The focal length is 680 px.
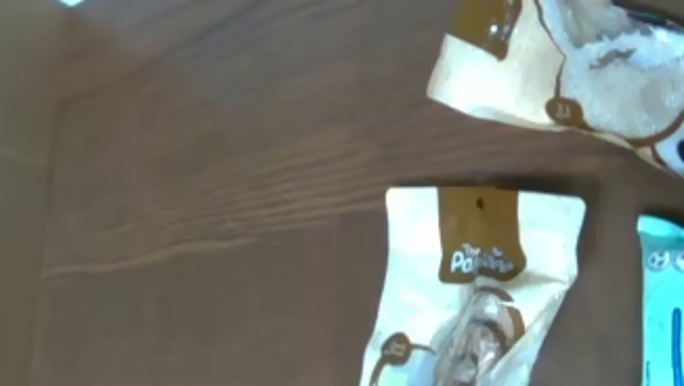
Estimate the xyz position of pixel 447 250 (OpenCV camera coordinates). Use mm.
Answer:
(71, 39, 466)

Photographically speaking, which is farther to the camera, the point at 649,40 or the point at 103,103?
the point at 103,103

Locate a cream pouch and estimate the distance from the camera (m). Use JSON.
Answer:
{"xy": [454, 368], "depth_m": 0.420}

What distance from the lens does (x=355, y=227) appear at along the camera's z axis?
0.521 meters

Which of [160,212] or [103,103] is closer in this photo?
[160,212]

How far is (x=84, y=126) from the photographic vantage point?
735 millimetres

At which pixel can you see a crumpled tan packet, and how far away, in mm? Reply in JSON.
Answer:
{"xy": [582, 45], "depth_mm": 414}

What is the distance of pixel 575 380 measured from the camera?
1.347 ft

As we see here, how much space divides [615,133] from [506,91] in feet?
0.261

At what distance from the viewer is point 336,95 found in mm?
569

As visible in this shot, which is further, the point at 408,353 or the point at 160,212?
the point at 160,212

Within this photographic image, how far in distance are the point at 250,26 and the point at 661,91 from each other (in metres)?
0.381

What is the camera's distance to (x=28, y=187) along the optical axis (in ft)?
2.349

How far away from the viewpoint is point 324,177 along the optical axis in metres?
0.550

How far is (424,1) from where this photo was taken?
1.807ft

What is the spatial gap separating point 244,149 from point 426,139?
17.5 centimetres

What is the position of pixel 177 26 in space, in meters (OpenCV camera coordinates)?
(-0.171, -0.172, 0.702)

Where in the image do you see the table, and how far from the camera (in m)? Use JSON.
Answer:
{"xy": [152, 160], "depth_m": 0.662}

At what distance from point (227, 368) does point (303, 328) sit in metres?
0.078

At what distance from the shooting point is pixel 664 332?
0.358 metres
